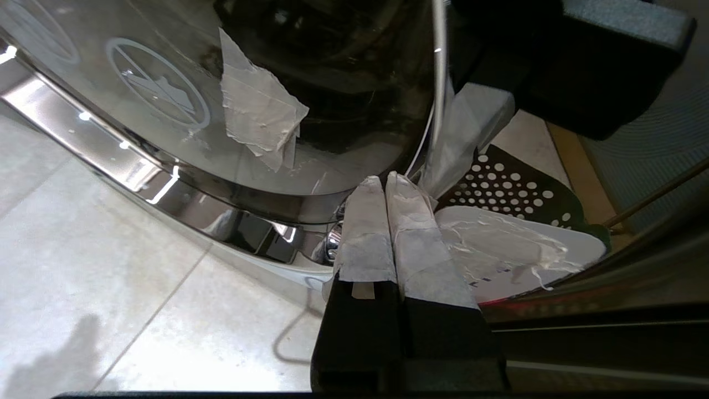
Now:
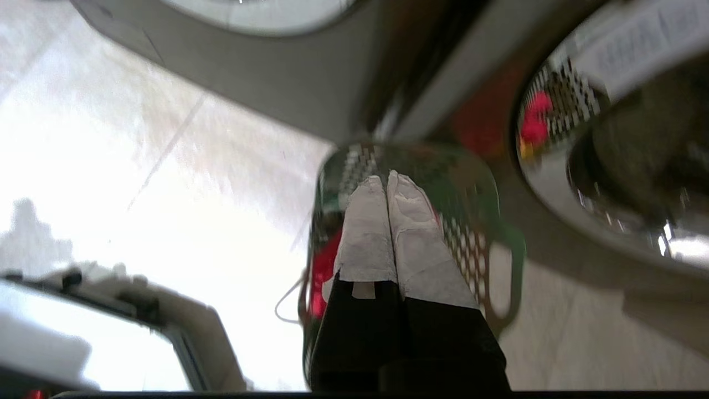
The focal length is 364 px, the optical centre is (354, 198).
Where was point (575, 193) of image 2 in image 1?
out of view
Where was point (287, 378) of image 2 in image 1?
out of view
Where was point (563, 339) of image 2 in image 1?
out of view
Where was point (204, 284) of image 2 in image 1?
out of view
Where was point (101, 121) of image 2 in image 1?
[76, 287]
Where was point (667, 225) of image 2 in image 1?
out of view
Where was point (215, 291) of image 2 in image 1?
out of view
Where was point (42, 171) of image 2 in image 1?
out of view
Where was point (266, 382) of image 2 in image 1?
out of view
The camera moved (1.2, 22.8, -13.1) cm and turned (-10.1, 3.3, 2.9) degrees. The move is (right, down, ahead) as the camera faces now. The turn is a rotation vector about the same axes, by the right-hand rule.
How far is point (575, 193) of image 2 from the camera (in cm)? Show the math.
Same point in image 1: out of view, so can't triangulate
Estimated depth ≈ 47.9 cm
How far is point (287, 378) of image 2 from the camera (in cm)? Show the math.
Same point in image 1: out of view, so can't triangulate
Estimated depth ≈ 71.0 cm
